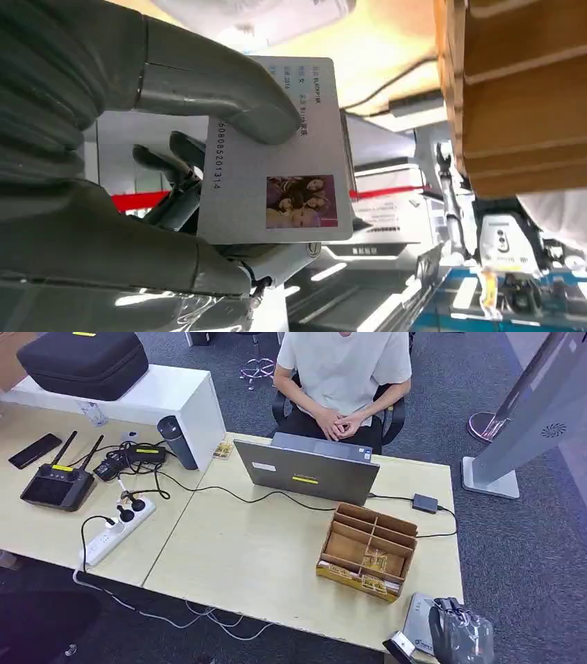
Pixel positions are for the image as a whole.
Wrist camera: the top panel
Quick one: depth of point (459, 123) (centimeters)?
approximately 17.6 centimeters
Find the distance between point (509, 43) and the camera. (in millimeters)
approximately 143 millimeters
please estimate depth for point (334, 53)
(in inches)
approximately 10.6 inches
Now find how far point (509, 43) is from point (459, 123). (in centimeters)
approximately 4.8 centimeters
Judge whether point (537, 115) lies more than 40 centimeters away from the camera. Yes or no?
no
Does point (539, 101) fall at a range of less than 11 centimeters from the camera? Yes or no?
no
